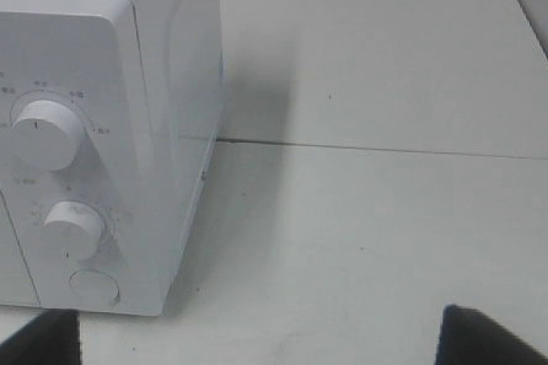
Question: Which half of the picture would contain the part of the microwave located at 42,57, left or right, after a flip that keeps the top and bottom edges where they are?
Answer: Right

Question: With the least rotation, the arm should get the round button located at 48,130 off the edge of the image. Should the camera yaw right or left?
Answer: Right

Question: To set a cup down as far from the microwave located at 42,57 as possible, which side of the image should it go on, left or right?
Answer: Right

